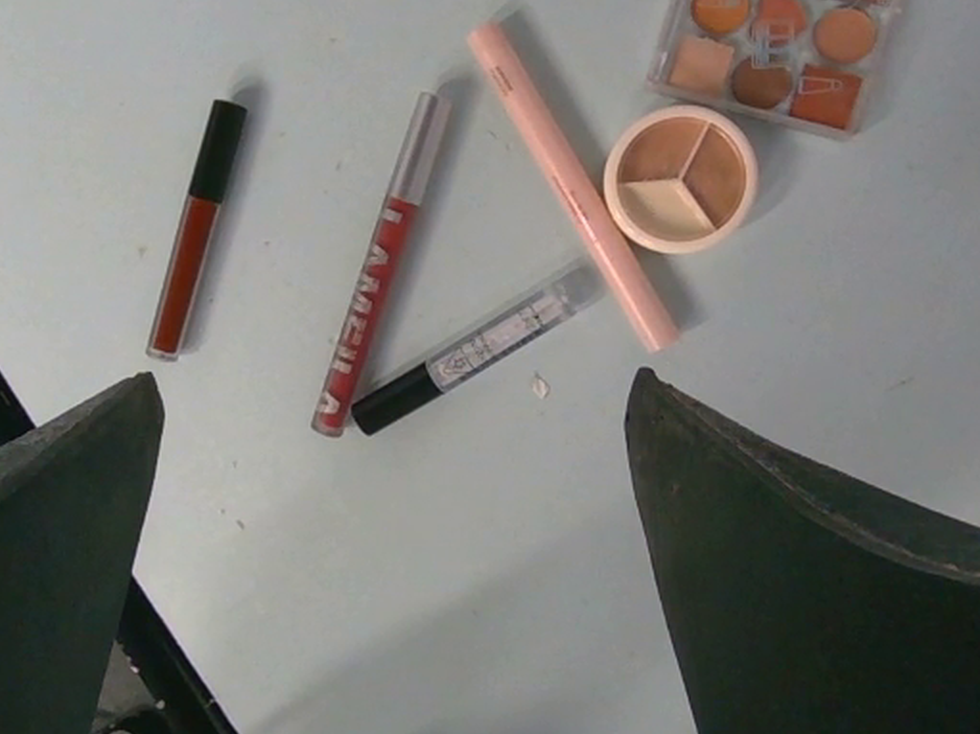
Q: If someone who confuses left with right were asked to point at the object on the right here, which would they point at, the red gloss tube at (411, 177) or the round compact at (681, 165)?
A: the red gloss tube
Q: If a sheet were pulled sideways across the picture so it covered the round compact before the red gloss tube, which side would it come from, left or right?
A: right
